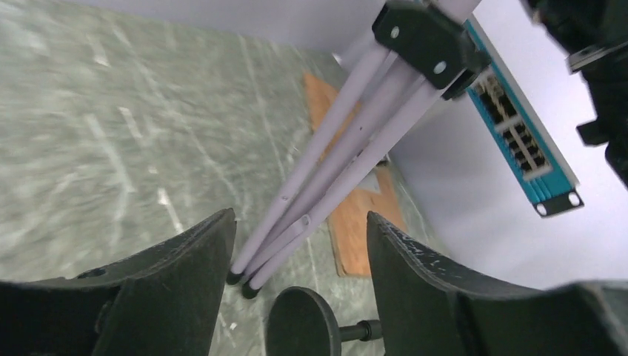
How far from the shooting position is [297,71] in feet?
2.313

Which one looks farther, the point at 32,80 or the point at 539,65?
the point at 539,65

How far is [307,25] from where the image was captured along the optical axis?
70.9cm

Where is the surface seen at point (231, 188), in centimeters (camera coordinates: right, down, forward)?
(-11.2, 1.1, 43.8)

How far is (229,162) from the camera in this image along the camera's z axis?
1.499 ft

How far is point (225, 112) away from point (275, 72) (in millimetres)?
196

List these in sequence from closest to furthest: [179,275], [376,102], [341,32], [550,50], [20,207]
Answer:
[179,275] → [376,102] → [20,207] → [550,50] → [341,32]

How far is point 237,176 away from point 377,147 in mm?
278

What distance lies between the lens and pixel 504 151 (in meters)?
0.382

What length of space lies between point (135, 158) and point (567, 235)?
827mm

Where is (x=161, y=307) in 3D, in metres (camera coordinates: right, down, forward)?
(-0.037, 0.031, 0.078)

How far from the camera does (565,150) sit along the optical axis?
2.143 ft

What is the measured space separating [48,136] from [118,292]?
34.8 cm

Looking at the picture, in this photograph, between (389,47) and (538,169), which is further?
(538,169)

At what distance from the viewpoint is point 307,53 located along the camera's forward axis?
2.554ft

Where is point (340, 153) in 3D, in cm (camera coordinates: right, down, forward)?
(2.1, -2.0, 24.4)

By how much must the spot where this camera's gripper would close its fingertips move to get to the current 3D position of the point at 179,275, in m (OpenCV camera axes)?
(-0.031, 0.009, -0.062)

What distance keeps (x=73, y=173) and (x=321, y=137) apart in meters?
0.256

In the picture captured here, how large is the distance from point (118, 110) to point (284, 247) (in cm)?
26.1

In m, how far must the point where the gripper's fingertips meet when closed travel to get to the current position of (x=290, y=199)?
0.138

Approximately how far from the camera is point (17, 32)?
0.342 meters

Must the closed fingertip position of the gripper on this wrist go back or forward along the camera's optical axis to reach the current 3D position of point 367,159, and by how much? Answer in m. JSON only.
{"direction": "forward", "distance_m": 0.081}

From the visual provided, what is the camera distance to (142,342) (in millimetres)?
70

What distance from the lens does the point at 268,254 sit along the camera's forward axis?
1.075ft

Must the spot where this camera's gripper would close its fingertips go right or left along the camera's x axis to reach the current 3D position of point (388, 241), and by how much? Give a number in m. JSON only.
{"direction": "right", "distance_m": 0.031}

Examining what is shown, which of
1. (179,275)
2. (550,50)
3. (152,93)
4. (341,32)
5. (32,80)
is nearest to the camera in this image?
(179,275)

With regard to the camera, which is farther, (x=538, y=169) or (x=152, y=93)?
(x=152, y=93)
